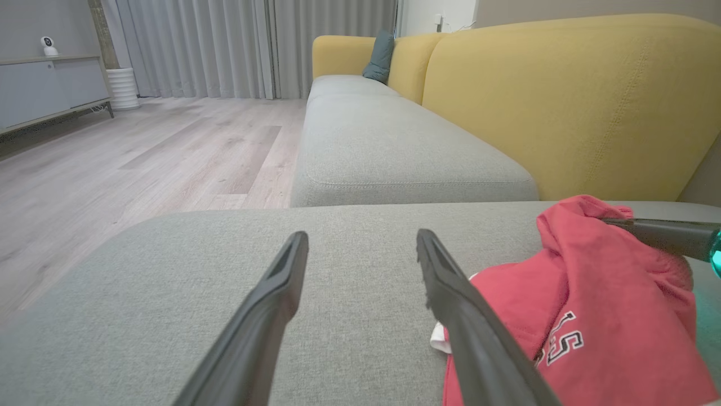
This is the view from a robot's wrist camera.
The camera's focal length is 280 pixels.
What is the distance between the camera and the point at (501, 91)? Report lengths in centimetres.
Answer: approximately 82 cm
Looking at this photo, what's the depth of the point at (274, 166)? Report lengths in centimetres.
Answer: approximately 150 cm
Tell me the distance between the point at (346, 25) and the point at (302, 23). Report lengths in centimetres.
Answer: approximately 50 cm
Taking 40 cm as the threshold, is the point at (548, 79) beyond it from the camera?
Answer: yes
